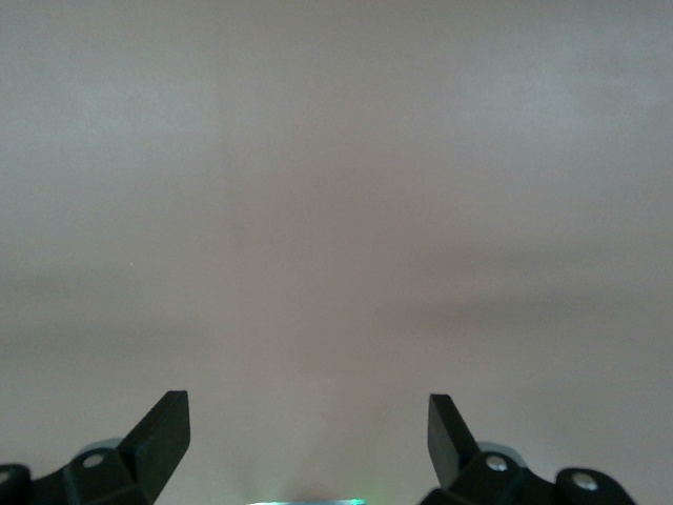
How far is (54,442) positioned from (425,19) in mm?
806

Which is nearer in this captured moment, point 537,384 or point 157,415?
point 157,415

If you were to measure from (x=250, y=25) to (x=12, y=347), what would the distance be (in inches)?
22.11

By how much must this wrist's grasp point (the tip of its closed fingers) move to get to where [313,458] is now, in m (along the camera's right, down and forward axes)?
(-0.029, 0.261, 0.473)

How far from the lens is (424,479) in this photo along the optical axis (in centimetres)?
65.0

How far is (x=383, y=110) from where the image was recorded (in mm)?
527

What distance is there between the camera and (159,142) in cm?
52.8

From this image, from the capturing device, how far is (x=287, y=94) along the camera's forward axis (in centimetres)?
51.9

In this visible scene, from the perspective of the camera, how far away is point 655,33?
513 mm

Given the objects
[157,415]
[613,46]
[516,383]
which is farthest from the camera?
[516,383]

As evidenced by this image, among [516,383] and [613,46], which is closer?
[613,46]

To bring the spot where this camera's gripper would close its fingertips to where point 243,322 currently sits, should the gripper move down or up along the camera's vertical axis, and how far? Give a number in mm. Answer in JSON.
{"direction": "down", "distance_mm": 38}

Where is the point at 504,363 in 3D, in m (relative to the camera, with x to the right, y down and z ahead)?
(0.248, 0.164, 0.609)

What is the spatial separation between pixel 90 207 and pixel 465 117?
51.3cm

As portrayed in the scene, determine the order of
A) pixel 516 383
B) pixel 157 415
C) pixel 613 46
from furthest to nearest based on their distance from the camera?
pixel 516 383 → pixel 613 46 → pixel 157 415

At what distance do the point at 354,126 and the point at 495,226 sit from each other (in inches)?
9.34

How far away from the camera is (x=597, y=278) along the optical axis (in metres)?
0.583

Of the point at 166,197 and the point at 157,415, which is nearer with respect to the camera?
the point at 157,415

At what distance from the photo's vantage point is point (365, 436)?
63.0cm

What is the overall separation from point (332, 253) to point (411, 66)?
26.3 cm

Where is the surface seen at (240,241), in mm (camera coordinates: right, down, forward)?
(-136, -17, 559)

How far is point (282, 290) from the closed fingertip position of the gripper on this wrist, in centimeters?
41.8

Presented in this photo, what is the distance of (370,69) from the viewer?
20.29 inches

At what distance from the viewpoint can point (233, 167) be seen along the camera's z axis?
1.764 ft

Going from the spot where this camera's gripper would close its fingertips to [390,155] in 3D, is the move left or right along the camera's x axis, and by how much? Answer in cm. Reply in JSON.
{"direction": "right", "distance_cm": 7.9}

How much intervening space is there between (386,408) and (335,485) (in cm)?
15.8

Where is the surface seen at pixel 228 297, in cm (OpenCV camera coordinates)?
(-15.6, 6.1, 57.6)
